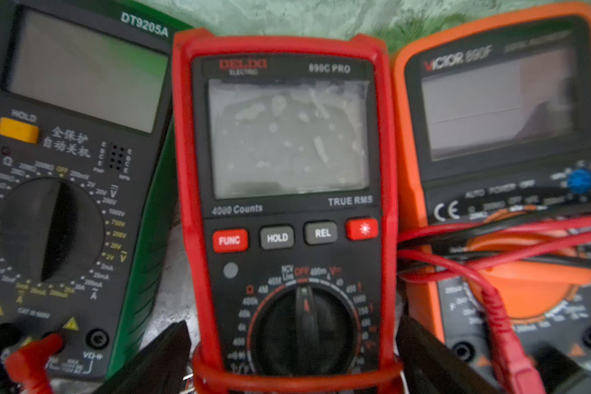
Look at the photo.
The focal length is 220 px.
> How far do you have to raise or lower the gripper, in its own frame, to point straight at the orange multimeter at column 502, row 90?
up 9 centimetres
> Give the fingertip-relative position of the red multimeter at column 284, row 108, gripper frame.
left 0 centimetres, up 8 centimetres and forward 2 centimetres
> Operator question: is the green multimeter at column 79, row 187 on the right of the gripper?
no
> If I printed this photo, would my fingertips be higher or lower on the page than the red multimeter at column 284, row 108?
lower
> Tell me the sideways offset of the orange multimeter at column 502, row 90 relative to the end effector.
right 8 centimetres
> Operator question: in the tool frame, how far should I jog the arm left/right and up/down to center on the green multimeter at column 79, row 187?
left 9 centimetres and up 5 centimetres
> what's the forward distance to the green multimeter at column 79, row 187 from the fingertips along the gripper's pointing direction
3 centimetres
